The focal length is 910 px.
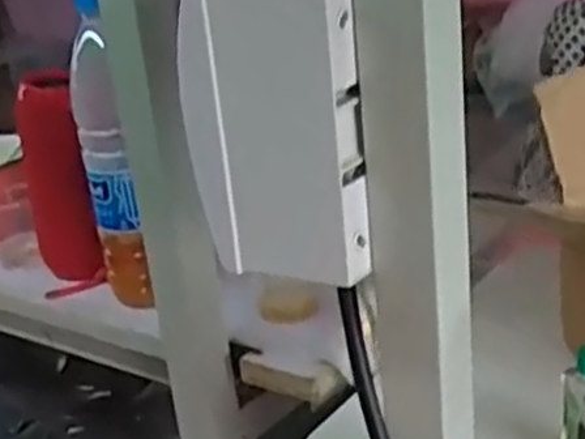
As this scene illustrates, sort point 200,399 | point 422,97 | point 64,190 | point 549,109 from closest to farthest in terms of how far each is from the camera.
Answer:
point 422,97 < point 549,109 < point 200,399 < point 64,190

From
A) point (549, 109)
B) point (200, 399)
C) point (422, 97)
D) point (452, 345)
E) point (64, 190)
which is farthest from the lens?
point (64, 190)

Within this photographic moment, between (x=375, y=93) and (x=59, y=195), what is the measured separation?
1.547 ft

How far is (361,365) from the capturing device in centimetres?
40.8

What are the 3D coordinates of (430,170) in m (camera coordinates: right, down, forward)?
(0.054, -0.019, 0.360)

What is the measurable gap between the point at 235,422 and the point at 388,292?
0.253m

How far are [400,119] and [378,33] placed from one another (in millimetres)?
35

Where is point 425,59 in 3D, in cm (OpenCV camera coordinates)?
(5.0, -6.0, 34.8)

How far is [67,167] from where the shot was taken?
0.774m

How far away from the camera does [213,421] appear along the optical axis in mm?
599

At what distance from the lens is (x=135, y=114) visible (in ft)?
1.773

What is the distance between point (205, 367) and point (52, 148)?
268 mm

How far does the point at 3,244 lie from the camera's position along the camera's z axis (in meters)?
0.803

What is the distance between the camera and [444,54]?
356 mm

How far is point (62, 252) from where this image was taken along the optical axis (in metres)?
0.785

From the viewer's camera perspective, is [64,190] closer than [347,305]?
No

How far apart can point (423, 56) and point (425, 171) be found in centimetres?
4.5

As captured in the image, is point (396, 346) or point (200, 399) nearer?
point (396, 346)

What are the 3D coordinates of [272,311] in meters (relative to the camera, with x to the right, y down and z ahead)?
(-0.014, 0.066, 0.648)

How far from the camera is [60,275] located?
78.1 cm

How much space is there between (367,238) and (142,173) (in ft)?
0.707

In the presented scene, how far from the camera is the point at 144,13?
0.514m

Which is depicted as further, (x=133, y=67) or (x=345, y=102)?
(x=133, y=67)
